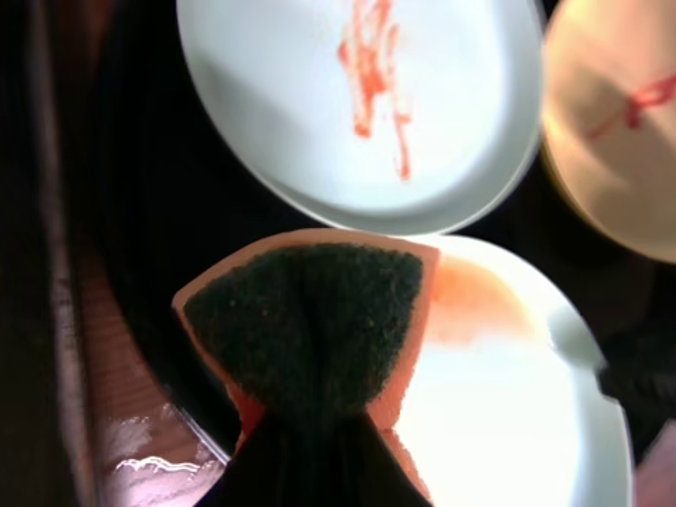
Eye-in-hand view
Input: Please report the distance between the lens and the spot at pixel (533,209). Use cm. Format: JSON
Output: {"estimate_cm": 26.1}
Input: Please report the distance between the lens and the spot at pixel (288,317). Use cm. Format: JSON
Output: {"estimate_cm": 12.0}
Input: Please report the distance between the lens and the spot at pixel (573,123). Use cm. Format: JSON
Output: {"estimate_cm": 26.8}
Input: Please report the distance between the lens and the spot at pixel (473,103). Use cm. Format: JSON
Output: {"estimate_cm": 23.9}
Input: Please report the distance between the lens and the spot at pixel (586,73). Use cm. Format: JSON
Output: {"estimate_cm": 27.0}
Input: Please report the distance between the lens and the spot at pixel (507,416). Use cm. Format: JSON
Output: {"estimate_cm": 22.5}
